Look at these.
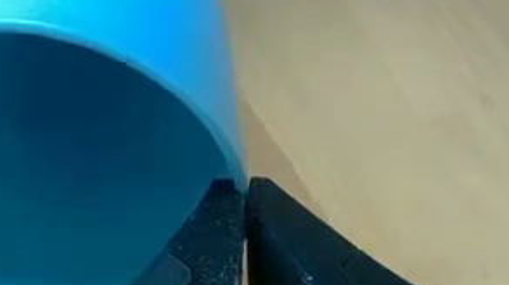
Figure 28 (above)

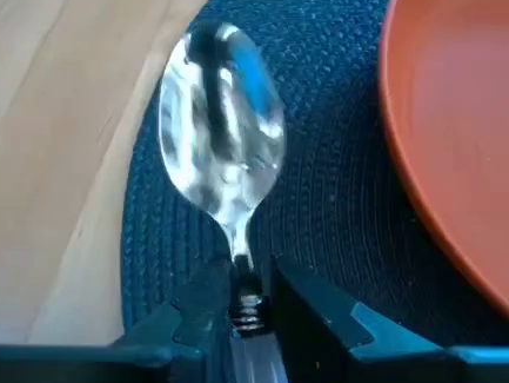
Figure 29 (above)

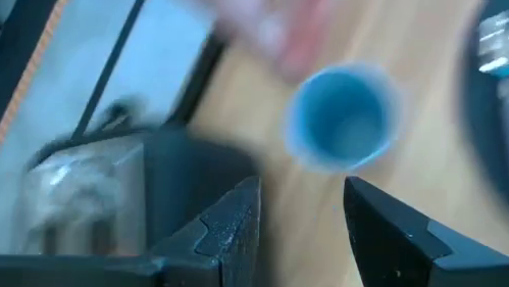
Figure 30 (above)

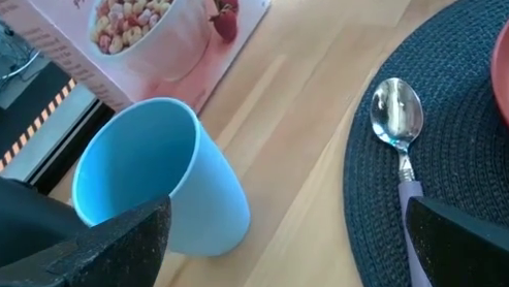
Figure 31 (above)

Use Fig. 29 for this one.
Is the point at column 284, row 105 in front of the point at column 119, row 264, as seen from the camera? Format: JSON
{"result": false}
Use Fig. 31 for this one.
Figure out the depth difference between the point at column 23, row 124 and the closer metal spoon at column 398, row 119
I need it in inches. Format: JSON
{"result_in": 75.0}
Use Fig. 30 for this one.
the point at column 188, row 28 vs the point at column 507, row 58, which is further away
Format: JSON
{"result": "point at column 188, row 28"}
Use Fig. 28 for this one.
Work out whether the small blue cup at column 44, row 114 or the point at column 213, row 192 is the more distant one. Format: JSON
{"result": "small blue cup at column 44, row 114"}
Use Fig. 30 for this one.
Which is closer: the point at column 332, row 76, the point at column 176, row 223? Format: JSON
{"result": "point at column 176, row 223"}
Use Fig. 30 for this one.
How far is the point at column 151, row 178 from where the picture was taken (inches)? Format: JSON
{"result_in": 8.4}
